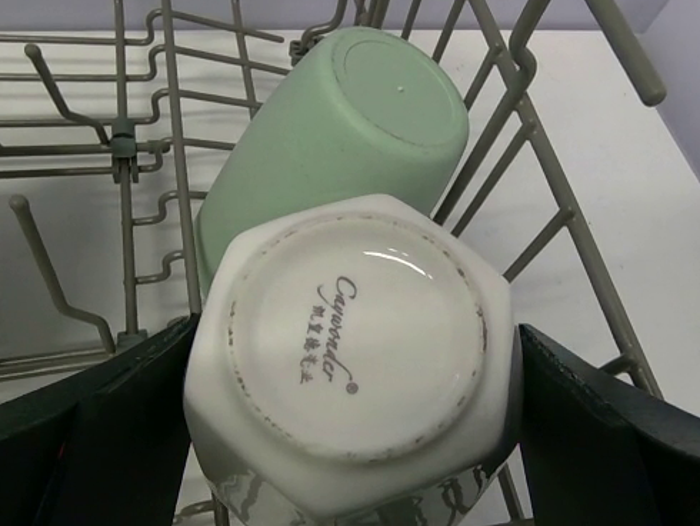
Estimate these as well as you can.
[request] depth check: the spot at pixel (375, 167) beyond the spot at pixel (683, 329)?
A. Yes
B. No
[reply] B. No
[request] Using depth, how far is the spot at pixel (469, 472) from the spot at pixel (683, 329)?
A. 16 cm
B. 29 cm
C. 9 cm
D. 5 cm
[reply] B. 29 cm
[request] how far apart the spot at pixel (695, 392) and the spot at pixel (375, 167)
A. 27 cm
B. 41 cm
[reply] A. 27 cm
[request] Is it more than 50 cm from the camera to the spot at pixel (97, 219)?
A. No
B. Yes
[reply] A. No
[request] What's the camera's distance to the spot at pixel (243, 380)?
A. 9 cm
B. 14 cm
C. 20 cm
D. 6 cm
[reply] A. 9 cm
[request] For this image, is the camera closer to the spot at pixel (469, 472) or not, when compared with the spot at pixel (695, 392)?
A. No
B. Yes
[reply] B. Yes
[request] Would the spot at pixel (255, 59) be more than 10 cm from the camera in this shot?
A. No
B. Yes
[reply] B. Yes
